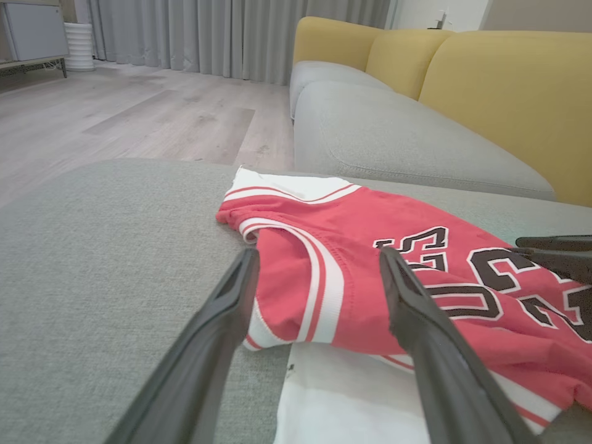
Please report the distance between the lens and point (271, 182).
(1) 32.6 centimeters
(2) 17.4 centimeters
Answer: (1) 32.6 centimeters
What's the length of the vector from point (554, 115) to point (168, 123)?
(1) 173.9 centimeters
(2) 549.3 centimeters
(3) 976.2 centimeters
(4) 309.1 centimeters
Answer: (1) 173.9 centimeters
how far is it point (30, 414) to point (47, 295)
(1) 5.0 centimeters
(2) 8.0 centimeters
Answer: (2) 8.0 centimeters
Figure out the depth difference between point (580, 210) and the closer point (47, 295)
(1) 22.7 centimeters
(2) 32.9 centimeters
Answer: (1) 22.7 centimeters
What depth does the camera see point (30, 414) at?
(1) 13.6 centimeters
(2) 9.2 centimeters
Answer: (1) 13.6 centimeters
